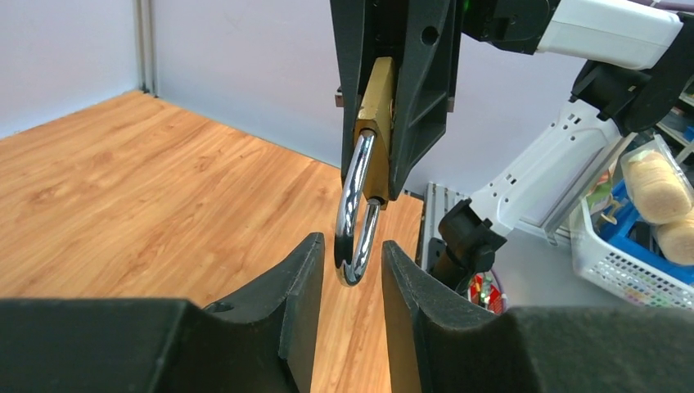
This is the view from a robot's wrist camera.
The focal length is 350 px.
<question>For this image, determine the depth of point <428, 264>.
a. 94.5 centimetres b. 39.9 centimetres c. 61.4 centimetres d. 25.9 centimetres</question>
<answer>c</answer>
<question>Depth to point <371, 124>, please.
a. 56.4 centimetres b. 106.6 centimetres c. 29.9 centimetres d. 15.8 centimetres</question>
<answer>d</answer>
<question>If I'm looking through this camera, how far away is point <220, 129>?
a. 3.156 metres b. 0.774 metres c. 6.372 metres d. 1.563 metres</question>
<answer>b</answer>
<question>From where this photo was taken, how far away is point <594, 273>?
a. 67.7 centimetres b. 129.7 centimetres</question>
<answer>a</answer>
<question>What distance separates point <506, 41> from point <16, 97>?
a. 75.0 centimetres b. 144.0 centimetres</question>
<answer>a</answer>
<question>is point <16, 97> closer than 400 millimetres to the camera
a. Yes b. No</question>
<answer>b</answer>
